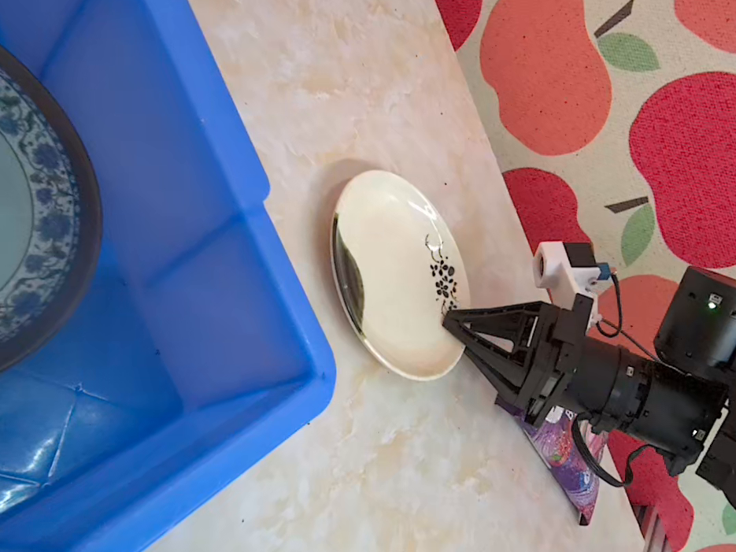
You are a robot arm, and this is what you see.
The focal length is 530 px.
- Which sits in front relative to the camera, point (296, 424) or point (361, 548)?
- Point (296, 424)
- So how far away from us is point (498, 366) in this picture? No need to be exact.
- 390 mm
- What's the 3D distance point (96, 185) to point (296, 424)? No need to be exact.
- 134 mm
- distance camera point (149, 281)
No need to be exact.
- 245 mm
- Distance from point (498, 366) to point (538, 372)? No need to be exact.
- 37 mm
- If I'm looking through this camera, how far away is point (538, 372)? No need to be exact.
- 360 mm
- At what distance from the camera does point (96, 185) appear? No need to be exact.
- 238 mm
